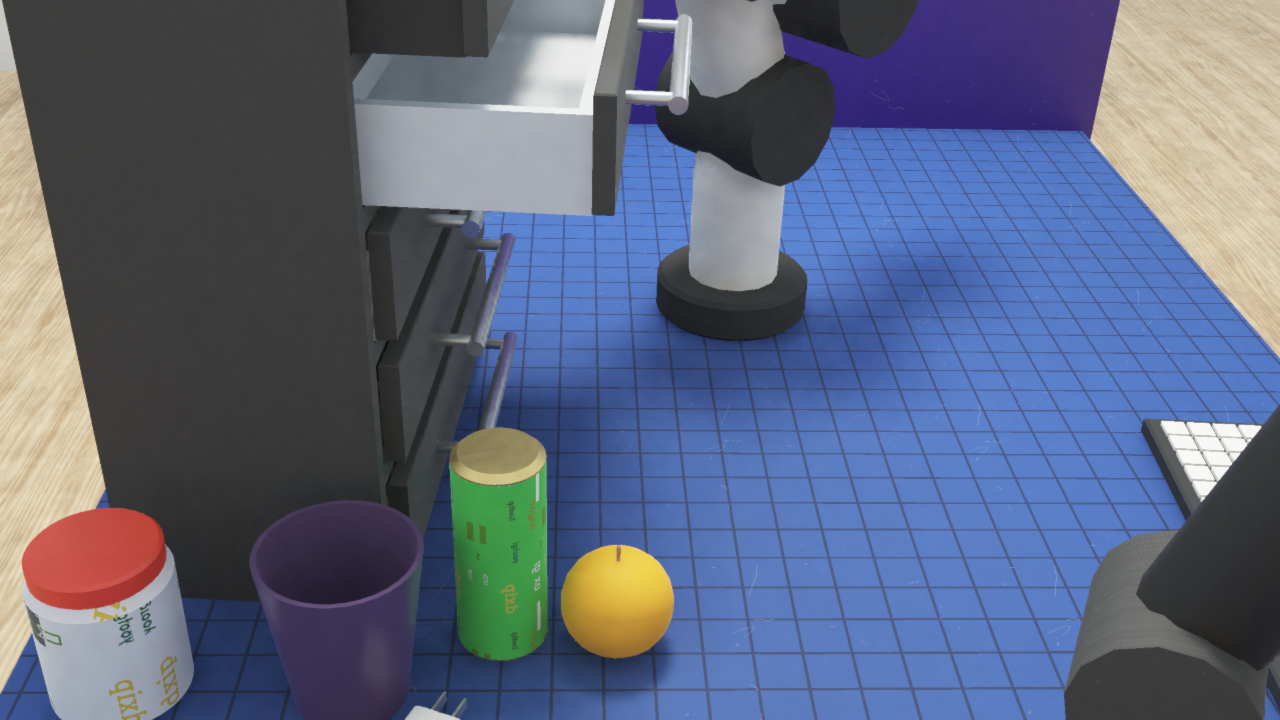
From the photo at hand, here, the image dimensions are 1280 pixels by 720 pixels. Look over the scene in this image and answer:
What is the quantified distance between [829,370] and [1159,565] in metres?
0.56

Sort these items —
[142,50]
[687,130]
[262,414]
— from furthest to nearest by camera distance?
[687,130]
[262,414]
[142,50]

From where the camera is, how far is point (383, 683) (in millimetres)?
725

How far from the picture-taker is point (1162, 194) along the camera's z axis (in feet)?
10.20

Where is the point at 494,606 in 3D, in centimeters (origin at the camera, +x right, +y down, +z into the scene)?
(-8.2, 13.9, 76.1)

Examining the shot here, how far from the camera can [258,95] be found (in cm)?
65.9

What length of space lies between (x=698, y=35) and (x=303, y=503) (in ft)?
1.51

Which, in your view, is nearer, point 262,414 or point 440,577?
point 262,414

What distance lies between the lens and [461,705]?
29.22 inches

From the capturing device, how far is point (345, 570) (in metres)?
0.77

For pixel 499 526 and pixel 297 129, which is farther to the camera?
pixel 499 526

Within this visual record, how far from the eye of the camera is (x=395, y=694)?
74.0 centimetres

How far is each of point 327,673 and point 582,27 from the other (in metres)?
0.49

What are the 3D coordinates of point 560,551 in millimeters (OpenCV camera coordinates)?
(-52, 125, 877)

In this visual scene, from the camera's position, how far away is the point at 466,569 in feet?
2.48

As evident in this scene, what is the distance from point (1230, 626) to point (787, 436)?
514 millimetres

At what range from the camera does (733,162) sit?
1054 mm
